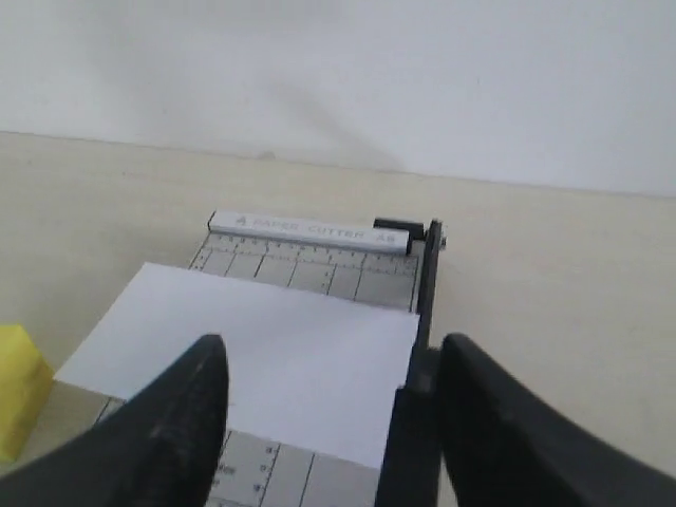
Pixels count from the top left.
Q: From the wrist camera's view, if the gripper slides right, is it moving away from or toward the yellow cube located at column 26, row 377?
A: away from
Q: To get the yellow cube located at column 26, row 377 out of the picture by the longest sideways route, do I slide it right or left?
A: right
